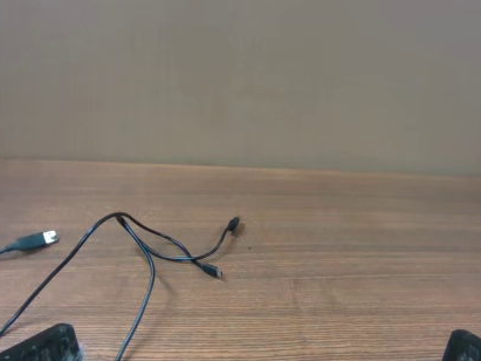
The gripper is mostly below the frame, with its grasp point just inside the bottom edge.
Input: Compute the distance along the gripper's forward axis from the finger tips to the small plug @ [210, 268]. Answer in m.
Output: 0.25 m
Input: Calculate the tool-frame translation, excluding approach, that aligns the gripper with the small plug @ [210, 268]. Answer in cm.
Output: left: 6 cm, down: 15 cm
